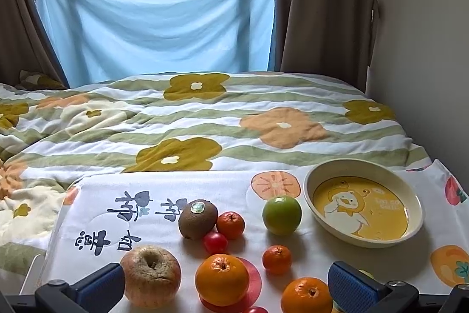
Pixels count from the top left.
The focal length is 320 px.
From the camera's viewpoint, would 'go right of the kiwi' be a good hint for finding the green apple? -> yes
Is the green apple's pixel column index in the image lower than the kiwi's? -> no
